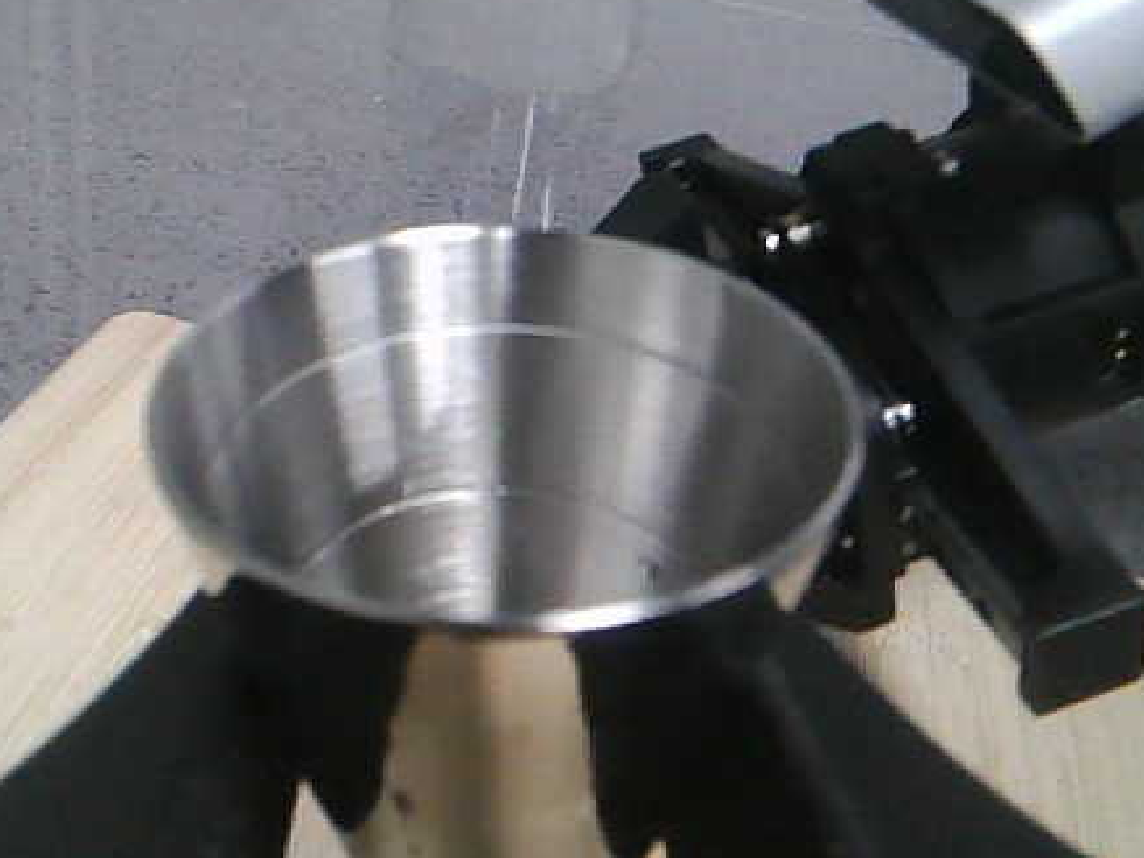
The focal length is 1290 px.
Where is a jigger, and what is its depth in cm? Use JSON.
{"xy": [465, 460], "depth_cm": 11.2}
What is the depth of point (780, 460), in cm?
9.4
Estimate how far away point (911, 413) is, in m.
0.226
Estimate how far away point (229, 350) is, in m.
0.097
